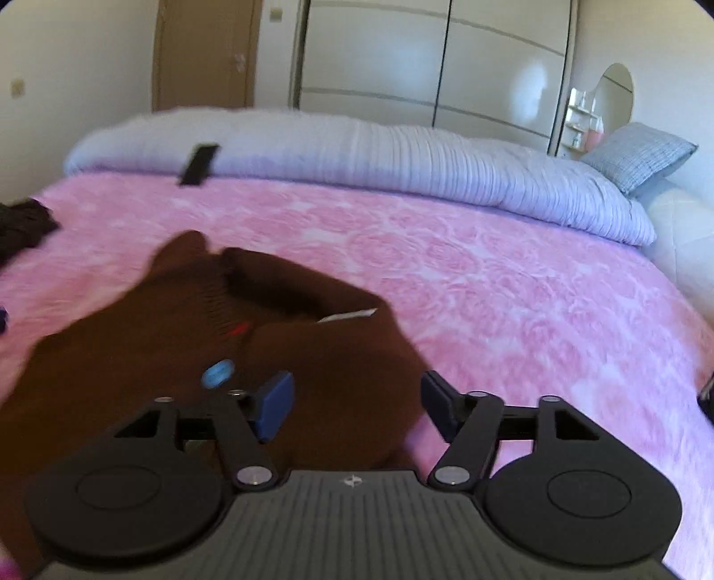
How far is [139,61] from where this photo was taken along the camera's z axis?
1.431 metres

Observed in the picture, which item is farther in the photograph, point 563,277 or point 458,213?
point 458,213

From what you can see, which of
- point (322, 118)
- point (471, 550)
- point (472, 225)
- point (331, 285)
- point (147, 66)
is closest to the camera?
point (471, 550)

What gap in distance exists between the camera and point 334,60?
1.618 m

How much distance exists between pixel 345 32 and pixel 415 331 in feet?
6.719

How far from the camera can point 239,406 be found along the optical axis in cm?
8.7

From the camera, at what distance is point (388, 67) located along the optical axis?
5.323ft

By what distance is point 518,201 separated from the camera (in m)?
0.740

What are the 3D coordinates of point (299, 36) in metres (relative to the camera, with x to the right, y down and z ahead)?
(-0.359, -1.662, 1.521)

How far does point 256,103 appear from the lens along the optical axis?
179.8 cm

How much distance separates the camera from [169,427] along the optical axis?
0.222 ft

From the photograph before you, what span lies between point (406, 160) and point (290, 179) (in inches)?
11.03

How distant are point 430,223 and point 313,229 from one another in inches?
9.08

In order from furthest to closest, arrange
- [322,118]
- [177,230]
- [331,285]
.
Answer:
[322,118] → [177,230] → [331,285]

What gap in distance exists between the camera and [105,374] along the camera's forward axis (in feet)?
0.604

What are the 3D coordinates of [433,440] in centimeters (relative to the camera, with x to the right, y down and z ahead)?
(5.5, 9.7, 21.8)

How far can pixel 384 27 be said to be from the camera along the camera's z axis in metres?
1.465

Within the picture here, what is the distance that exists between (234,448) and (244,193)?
2.227 feet

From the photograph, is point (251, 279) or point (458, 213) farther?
point (458, 213)

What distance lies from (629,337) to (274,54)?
88.32 inches

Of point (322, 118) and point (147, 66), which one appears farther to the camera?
point (147, 66)

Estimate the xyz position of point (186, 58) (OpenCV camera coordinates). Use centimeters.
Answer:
(-117.7, -170.4, 157.4)

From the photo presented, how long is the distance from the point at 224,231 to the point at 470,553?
537 mm
